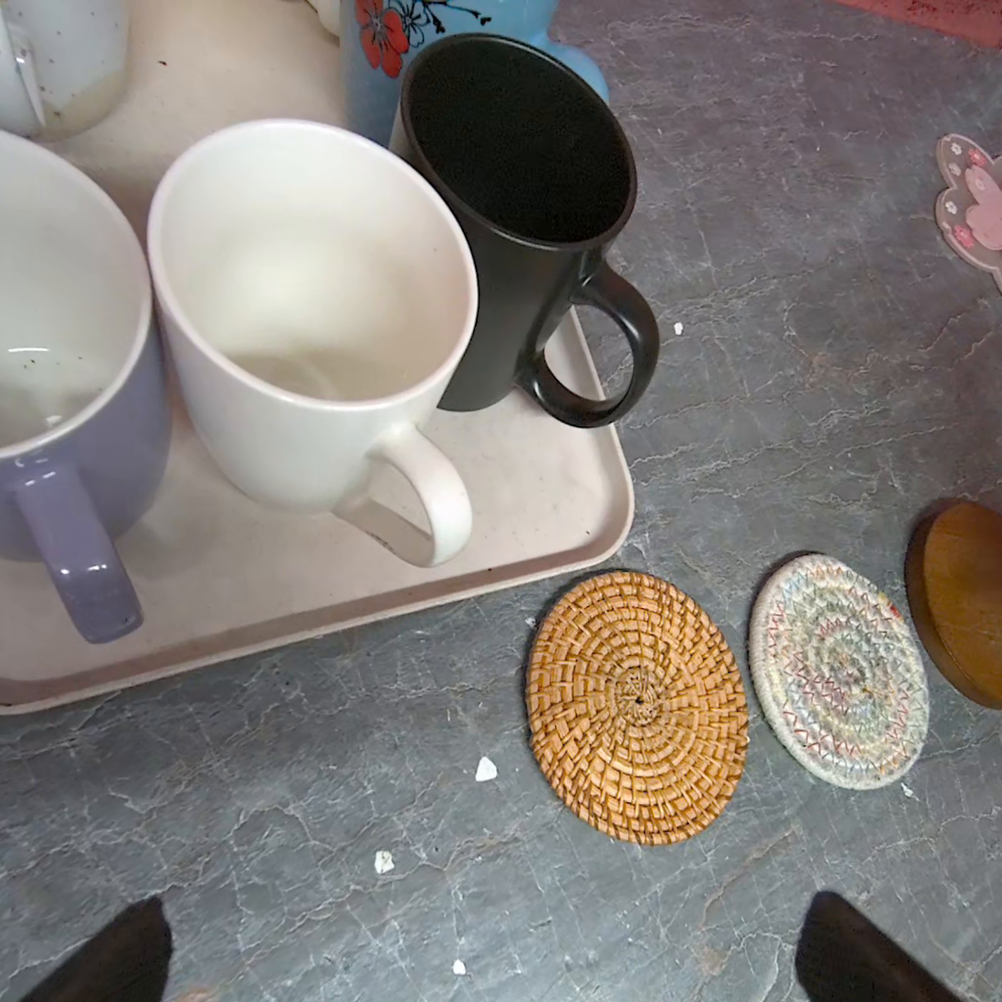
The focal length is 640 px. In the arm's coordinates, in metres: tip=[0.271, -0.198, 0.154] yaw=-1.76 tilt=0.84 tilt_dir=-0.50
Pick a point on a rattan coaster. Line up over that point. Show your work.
Rattan coaster: pixel (639, 719)
Spot straight below the gripper: (344, 859)
Gap right in the image ≈ 0.119 m
Gap up in the image ≈ 0.047 m
Image right, in the arm's axes = (cos(yaw), sin(yaw)) = (cos(-1.76), sin(-1.76)) = (-0.188, -0.982)
Image up, in the arm's axes = (-sin(yaw), cos(yaw)) = (0.982, -0.188)
Move = gap right · image right + gap up · image up = 0.119 · (-0.188, -0.982) + 0.047 · (0.982, -0.188) = (0.024, -0.126) m
New position = tip + move = (0.271, -0.198) + (0.024, -0.126) = (0.295, -0.324) m
Length of the move = √(0.024² + (-0.126)²) = 0.128 m
Already lined up (within 0.02 m)? 0.128 ≥ 0.02, so no
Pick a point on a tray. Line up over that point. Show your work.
Tray: pixel (253, 577)
Spot straight below the gripper: (344, 859)
Gap right in the image ≈ -0.039 m
Gap up in the image ≈ 0.091 m
Image right, in the arm's axes = (cos(yaw), sin(yaw)) = (cos(-1.76), sin(-1.76)) = (-0.188, -0.982)
Image up, in the arm's axes = (-sin(yaw), cos(yaw)) = (0.982, -0.188)
Move = gap right · image right + gap up · image up = -0.039 · (-0.188, -0.982) + 0.091 · (0.982, -0.188) = (0.097, 0.021) m
New position = tip + move = (0.271, -0.198) + (0.097, 0.021) = (0.368, -0.177) m
Length of the move = √(0.097² + 0.021²) = 0.099 m
Already lined up (within 0.02 m)? 0.099 ≥ 0.02, so no
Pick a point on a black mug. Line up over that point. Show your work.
Black mug: pixel (506, 132)
Spot straight below the gripper: (344, 859)
Gap right in the image ≈ 0.036 m
Gap up in the image ≈ 0.243 m
Image right, in the arm's axes = (cos(yaw), sin(yaw)) = (cos(-1.76), sin(-1.76)) = (-0.188, -0.982)
Image up, in the arm's axes = (-sin(yaw), cos(yaw)) = (0.982, -0.188)
Move = gap right · image right + gap up · image up = 0.036 · (-0.188, -0.982) + 0.243 · (0.982, -0.188) = (0.232, -0.081) m
New position = tip + move = (0.271, -0.198) + (0.232, -0.081) = (0.503, -0.279) m
Length of the move = √(0.232² + (-0.081)²) = 0.246 m
Already lined up (within 0.02 m)? 0.246 ≥ 0.02, so no
